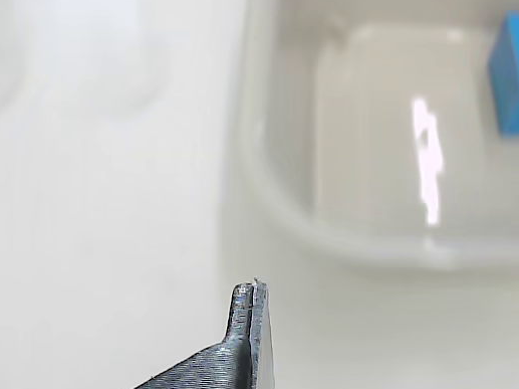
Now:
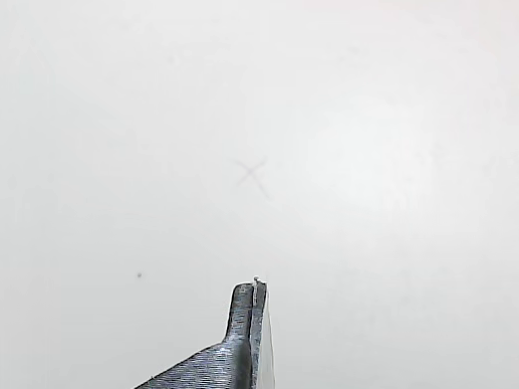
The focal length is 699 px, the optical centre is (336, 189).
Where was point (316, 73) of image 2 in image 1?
out of view
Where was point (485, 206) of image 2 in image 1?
out of view
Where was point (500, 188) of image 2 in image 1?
out of view
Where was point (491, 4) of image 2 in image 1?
out of view
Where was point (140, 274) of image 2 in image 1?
out of view
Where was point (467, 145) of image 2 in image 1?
out of view
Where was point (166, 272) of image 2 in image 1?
out of view
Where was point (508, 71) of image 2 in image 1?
out of view
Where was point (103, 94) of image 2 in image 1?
out of view
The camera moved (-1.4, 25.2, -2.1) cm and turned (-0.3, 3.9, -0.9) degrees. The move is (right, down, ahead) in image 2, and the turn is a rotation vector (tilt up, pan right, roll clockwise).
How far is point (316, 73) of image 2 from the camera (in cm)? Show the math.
Match in image 1: out of view, so can't triangulate
Depth: about 25.9 cm
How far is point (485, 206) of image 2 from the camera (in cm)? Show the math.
Match in image 1: out of view, so can't triangulate
Depth: about 24.3 cm
